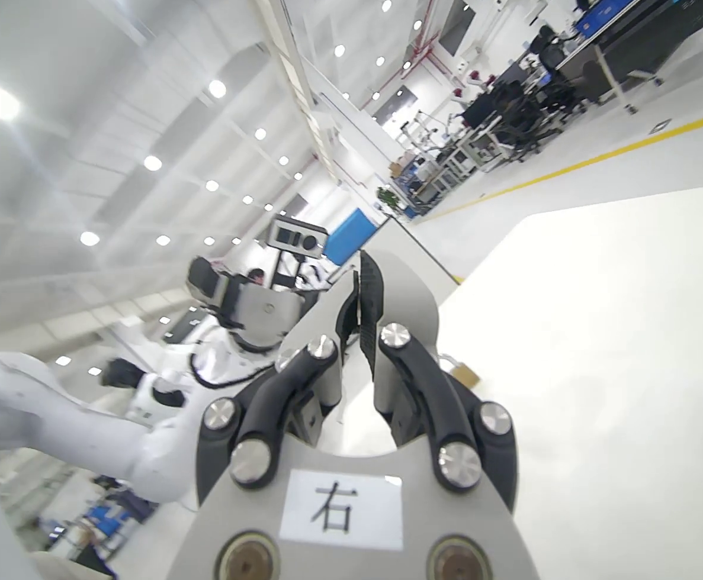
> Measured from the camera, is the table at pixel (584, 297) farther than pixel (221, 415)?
yes
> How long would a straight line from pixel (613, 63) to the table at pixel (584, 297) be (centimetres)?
348.8 cm
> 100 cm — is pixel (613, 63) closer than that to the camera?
no
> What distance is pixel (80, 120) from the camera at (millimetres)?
2779 mm
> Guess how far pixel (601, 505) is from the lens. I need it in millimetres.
192 mm
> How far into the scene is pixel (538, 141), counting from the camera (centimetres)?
390.0 cm
